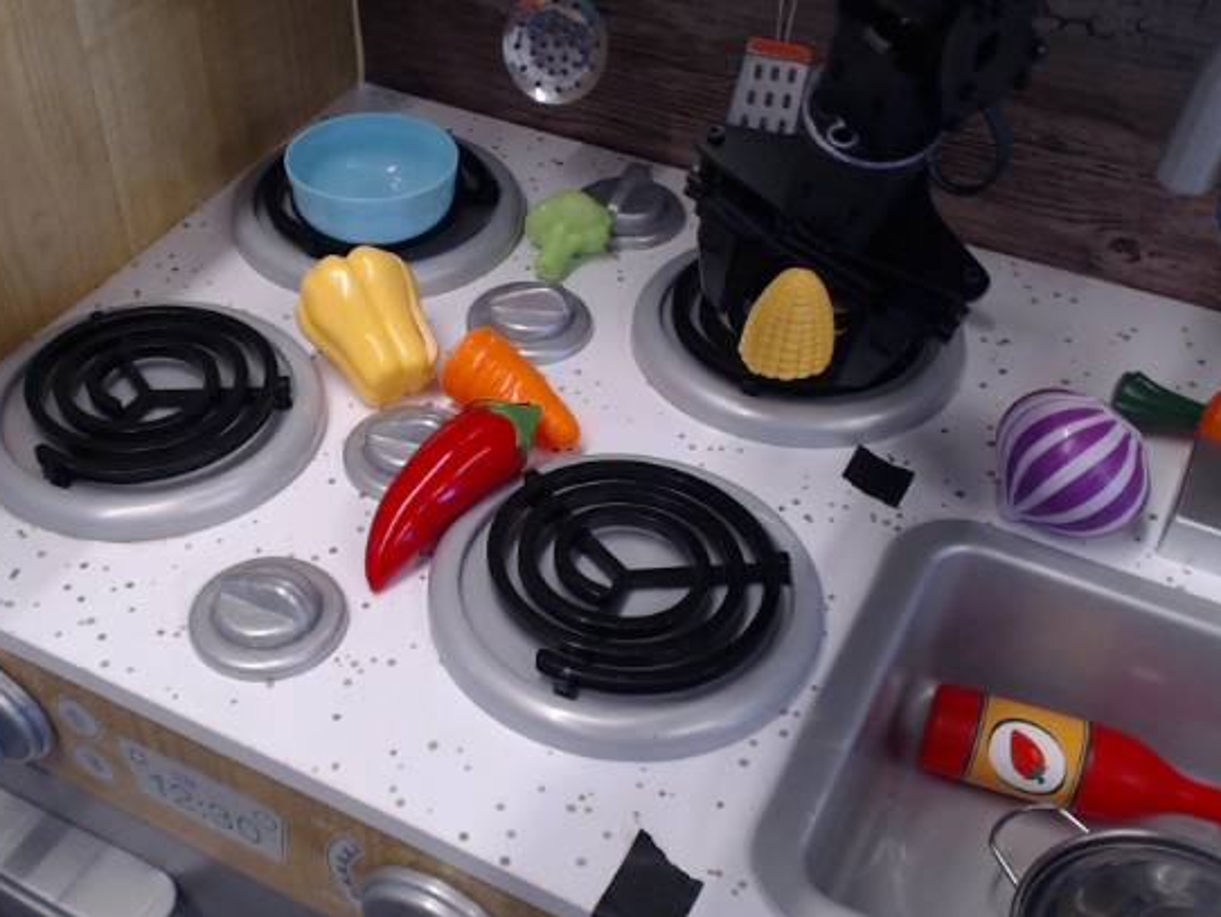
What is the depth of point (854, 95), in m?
0.37
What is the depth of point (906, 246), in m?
0.42
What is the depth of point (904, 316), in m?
0.43
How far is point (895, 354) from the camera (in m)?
0.45
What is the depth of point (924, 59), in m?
0.35
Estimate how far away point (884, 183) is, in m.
0.39
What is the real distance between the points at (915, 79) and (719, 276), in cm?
12.9
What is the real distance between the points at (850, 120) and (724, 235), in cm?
7.6
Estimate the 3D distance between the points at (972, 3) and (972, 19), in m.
0.004
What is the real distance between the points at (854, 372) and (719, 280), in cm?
5.6
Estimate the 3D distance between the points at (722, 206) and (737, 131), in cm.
2.3
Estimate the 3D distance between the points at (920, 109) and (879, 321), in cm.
8.5
